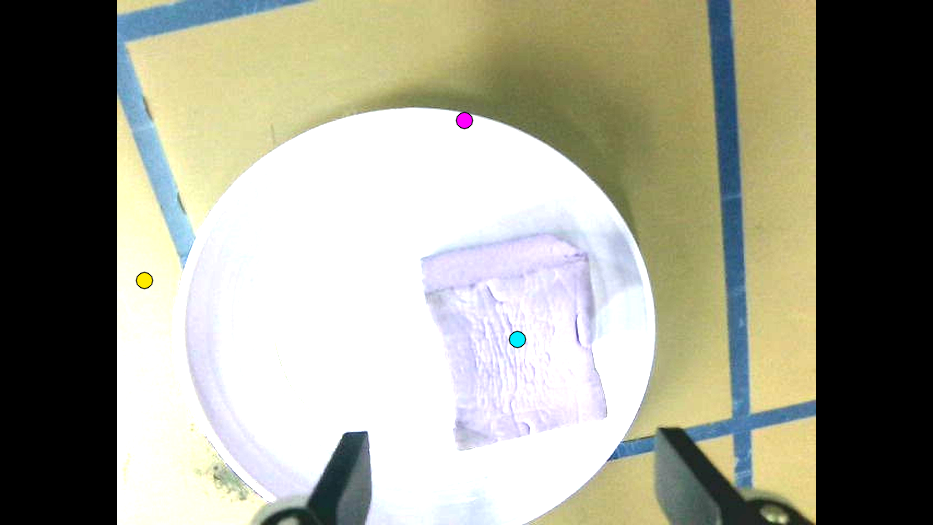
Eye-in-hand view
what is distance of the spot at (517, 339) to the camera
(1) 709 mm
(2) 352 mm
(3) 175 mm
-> (3) 175 mm
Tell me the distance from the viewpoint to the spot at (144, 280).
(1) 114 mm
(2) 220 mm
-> (2) 220 mm
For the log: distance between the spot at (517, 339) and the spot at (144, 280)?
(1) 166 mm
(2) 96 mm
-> (1) 166 mm
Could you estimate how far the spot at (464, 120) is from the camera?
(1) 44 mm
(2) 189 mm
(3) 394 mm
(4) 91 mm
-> (2) 189 mm
